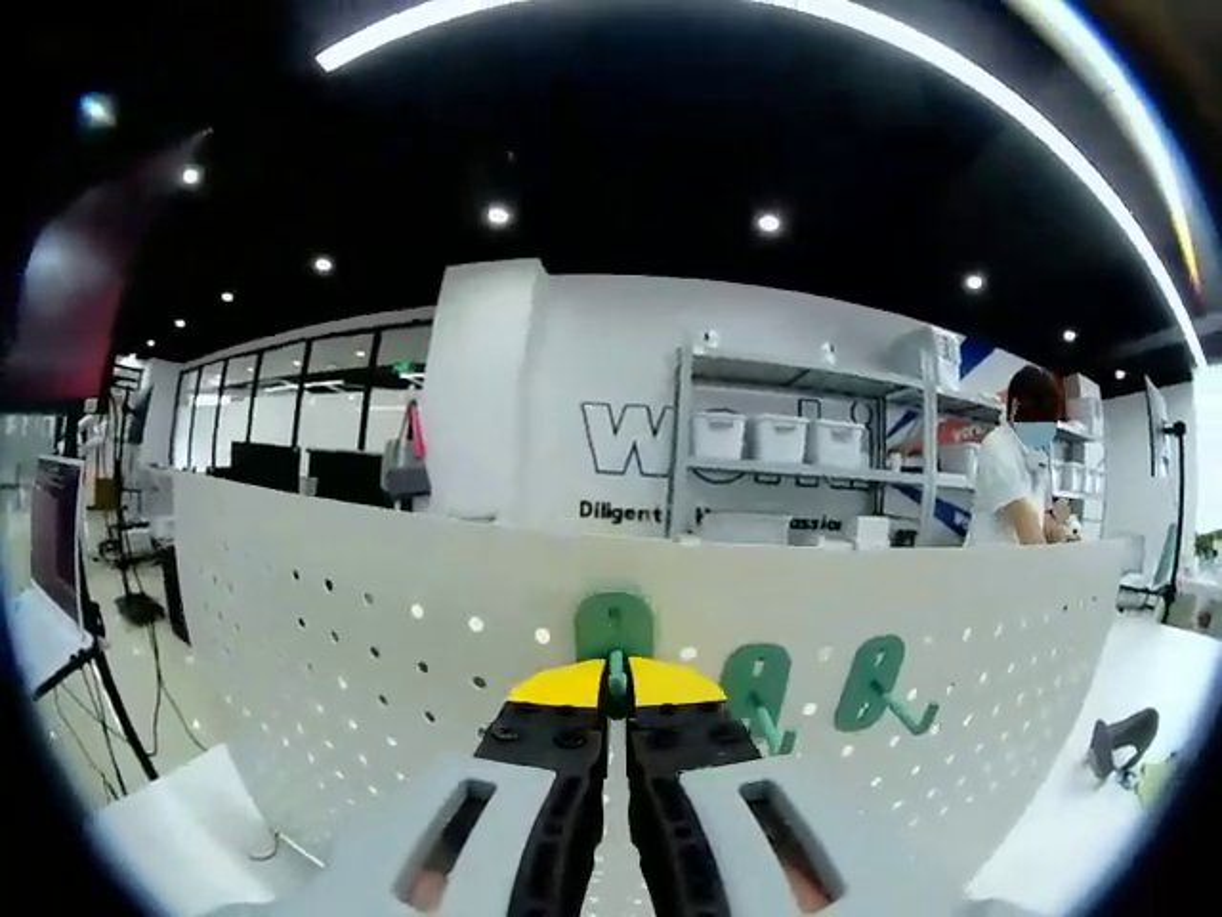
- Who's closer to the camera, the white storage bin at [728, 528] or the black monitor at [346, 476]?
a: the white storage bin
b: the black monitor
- a
